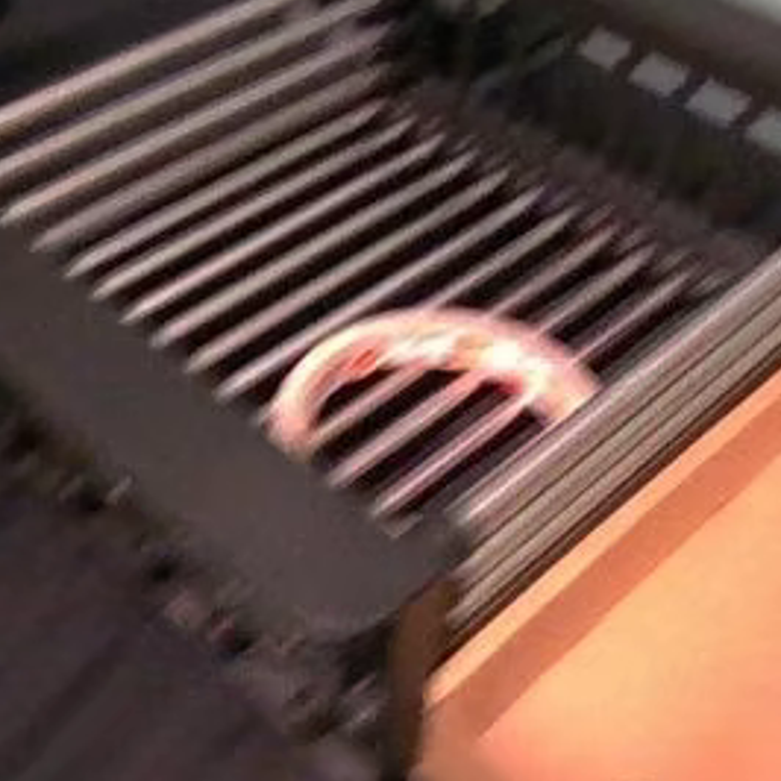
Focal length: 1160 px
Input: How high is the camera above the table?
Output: around 25.6 centimetres
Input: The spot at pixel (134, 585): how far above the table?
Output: around 0.0 centimetres
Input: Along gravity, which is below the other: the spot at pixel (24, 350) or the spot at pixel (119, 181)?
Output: the spot at pixel (119, 181)
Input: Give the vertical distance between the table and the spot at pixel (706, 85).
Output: around 7.2 centimetres
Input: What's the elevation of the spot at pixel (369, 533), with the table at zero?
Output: around 8.6 centimetres
